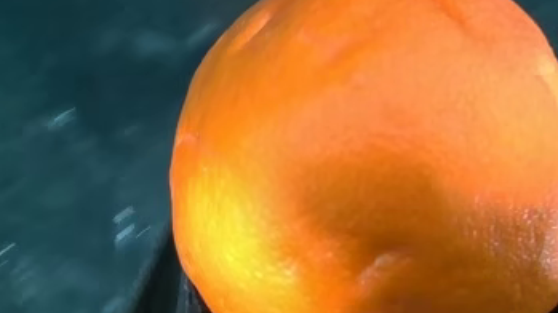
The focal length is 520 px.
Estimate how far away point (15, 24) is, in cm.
12.1
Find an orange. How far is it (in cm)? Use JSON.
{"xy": [384, 165], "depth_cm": 5.6}
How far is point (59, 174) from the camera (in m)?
0.135
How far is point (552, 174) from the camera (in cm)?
6.5
